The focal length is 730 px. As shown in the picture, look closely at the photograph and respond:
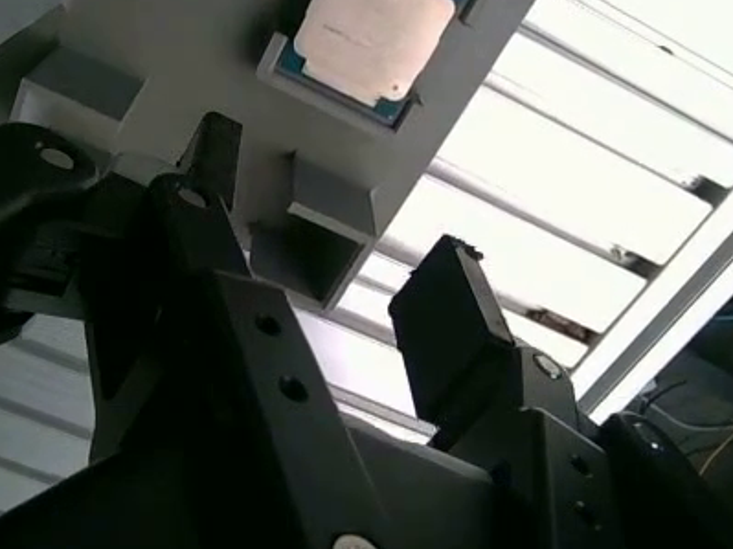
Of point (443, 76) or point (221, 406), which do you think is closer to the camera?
point (221, 406)

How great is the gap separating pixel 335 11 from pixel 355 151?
5.7 centimetres

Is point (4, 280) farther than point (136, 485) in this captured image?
Yes

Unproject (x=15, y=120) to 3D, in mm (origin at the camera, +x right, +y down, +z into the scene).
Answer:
(-110, -48, 215)

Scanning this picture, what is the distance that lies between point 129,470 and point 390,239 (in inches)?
9.30

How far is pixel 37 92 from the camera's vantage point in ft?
0.698

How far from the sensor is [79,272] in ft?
0.332

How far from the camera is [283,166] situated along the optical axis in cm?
27.3

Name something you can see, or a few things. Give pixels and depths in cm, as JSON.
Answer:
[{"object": "cpu", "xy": [373, 26], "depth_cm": 23.4}]

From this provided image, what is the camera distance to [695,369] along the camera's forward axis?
1.418m

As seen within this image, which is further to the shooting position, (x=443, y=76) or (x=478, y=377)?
(x=443, y=76)

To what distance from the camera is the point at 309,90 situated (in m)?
0.246

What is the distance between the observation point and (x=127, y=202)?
109 mm

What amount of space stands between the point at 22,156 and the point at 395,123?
0.176 m

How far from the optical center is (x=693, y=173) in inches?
11.70

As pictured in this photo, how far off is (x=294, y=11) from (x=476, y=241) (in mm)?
120

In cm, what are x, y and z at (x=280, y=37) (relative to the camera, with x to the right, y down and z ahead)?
(-2.9, -7.9, 23.6)

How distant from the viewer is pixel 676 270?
0.319 metres
